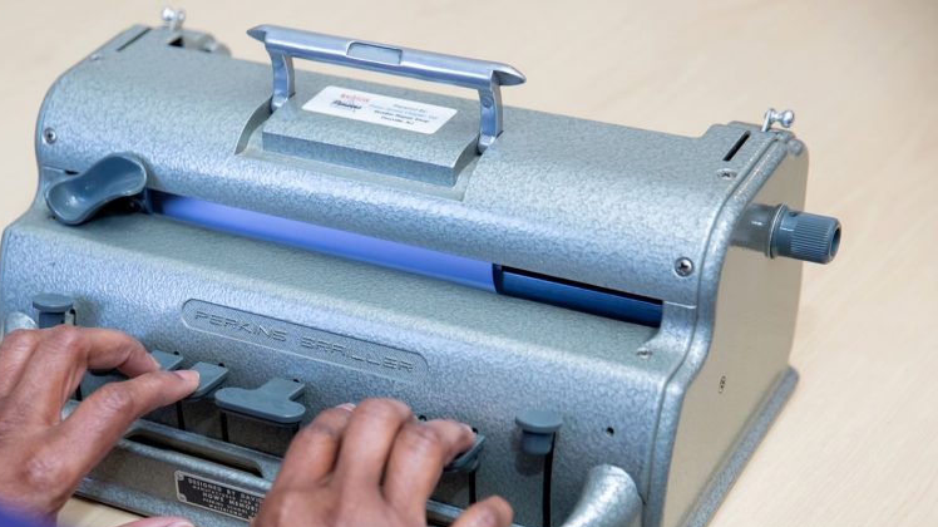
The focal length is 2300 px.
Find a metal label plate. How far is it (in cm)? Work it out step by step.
Position in the image: (216, 496)
Endpoints: (177, 483), (258, 508)
Size in the image = sqrt((258 - 177)**2 + (508 - 483)**2) = 85 px
True size ~ 4.0 cm
Depth = focal length * true size / size in the image = 2300 * 4.0 / 85 = 108.2 cm
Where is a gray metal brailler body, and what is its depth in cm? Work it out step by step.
Position in the image: (410, 305)
Endpoints: (44, 183), (789, 387)
Size in the image = sqrt((789 - 44)**2 + (387 - 183)**2) = 772 px
True size ~ 36.7 cm
Depth = focal length * true size / size in the image = 2300 * 36.7 / 772 = 109.3 cm
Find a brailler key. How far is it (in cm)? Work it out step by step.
Position in the image: (265, 402)
Endpoints: (213, 400), (307, 409)
Size in the image = sqrt((307 - 213)**2 + (409 - 400)**2) = 94 px
True size ~ 4.4 cm
Depth = focal length * true size / size in the image = 2300 * 4.4 / 94 = 107.7 cm
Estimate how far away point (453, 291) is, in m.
1.096
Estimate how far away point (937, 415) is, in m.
1.140
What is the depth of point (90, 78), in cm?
118.3
